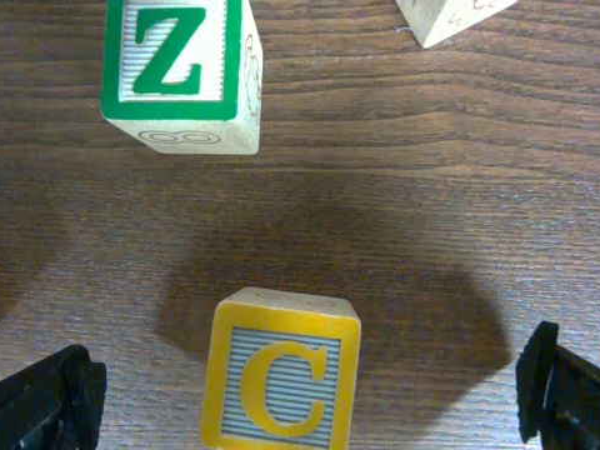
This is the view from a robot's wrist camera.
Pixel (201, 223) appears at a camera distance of 113 millimetres.
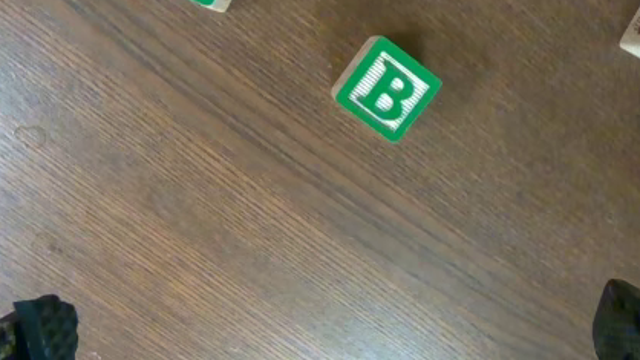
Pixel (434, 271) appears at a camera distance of 239 millimetres.
